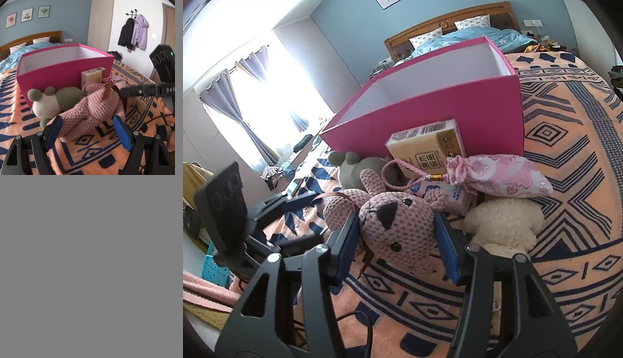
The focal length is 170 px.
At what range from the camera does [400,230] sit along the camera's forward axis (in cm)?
10.6

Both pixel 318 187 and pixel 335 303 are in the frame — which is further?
pixel 318 187

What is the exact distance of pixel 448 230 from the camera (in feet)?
0.30

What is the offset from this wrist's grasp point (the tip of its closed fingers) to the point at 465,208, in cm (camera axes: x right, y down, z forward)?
(6.6, -0.2, 2.5)

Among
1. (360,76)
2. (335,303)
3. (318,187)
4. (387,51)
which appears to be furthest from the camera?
(360,76)

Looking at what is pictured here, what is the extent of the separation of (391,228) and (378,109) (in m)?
0.13

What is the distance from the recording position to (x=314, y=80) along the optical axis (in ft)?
6.78

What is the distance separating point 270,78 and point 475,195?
2757 mm

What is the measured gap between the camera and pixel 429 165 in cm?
17.2

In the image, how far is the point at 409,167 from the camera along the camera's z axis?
0.17 m

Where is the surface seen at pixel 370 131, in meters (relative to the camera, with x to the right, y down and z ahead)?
(-0.033, -0.053, 0.210)

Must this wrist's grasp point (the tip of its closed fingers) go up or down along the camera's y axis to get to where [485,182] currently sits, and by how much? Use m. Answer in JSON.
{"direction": "up", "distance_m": 0.030}

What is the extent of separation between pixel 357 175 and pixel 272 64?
273.3 centimetres

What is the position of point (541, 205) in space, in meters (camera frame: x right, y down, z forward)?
(0.140, 0.031, 0.118)

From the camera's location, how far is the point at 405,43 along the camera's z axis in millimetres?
1702

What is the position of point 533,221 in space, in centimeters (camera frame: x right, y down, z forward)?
(10.8, 3.8, 9.8)

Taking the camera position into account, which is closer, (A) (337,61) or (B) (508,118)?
(B) (508,118)

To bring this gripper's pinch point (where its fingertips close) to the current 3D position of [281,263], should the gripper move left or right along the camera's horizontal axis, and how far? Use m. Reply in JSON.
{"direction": "left", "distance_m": 0.057}

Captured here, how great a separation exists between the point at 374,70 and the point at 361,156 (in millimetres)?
2533

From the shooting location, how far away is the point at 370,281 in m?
0.16

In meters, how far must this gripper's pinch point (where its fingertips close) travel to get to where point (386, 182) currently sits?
0.07

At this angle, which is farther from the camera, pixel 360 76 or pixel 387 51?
pixel 360 76

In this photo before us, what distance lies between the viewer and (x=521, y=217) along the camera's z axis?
97mm

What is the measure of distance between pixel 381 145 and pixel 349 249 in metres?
0.16

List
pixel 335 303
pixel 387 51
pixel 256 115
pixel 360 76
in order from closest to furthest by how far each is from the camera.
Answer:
pixel 335 303, pixel 256 115, pixel 387 51, pixel 360 76

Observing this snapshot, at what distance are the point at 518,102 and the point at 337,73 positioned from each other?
2.93 m

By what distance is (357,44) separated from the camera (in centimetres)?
200.2
